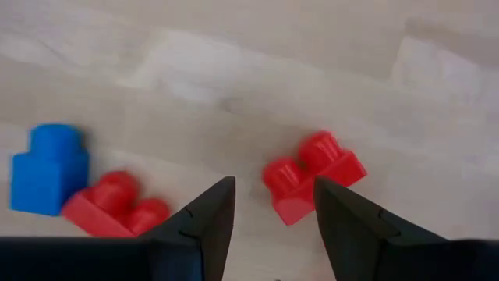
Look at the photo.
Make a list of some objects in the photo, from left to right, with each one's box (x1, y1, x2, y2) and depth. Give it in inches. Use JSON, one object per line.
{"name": "blue toy block", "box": [10, 124, 90, 215], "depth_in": 6.4}
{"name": "red toy block", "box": [62, 171, 170, 237], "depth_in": 6.7}
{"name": "red toy block", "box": [262, 131, 367, 226], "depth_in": 6.7}

